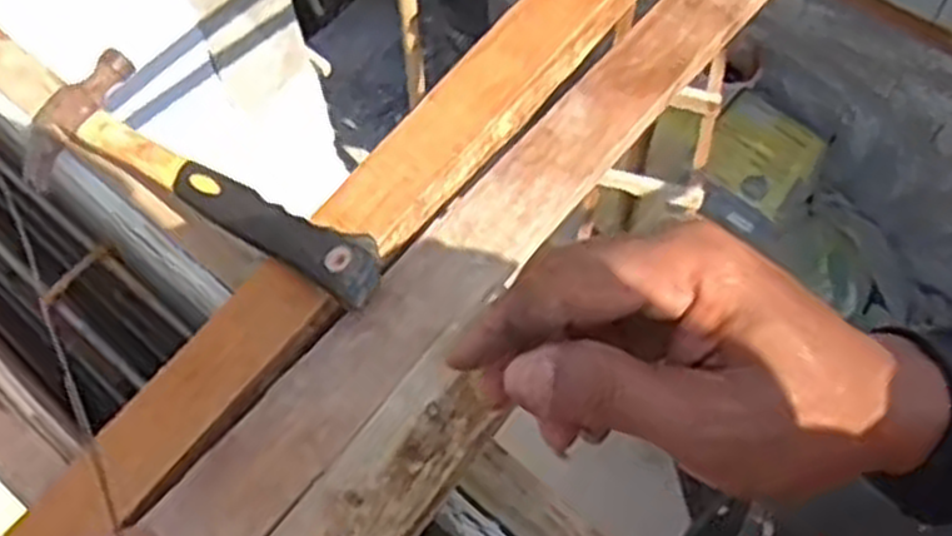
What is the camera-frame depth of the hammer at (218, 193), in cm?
70.1
